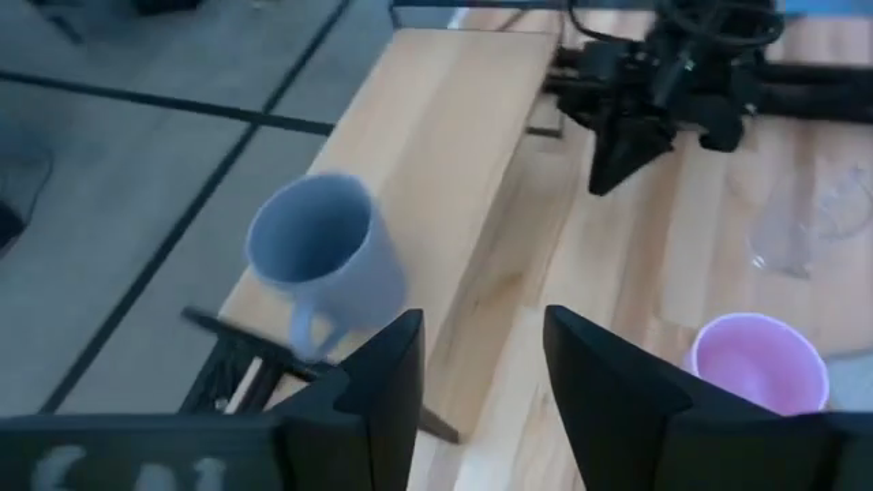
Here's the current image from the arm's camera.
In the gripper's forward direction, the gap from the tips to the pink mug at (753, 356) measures 0.22 m.
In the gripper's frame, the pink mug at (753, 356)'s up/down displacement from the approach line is 0.15 m down.
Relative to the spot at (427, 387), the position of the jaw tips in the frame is higher.
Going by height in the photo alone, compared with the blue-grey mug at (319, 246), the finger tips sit lower.
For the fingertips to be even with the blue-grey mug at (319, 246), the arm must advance 0.22 m.
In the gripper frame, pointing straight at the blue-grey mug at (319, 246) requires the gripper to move down.
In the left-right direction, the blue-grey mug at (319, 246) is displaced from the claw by 0.10 m to the left.
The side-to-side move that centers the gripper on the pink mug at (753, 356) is 0.25 m to the right.
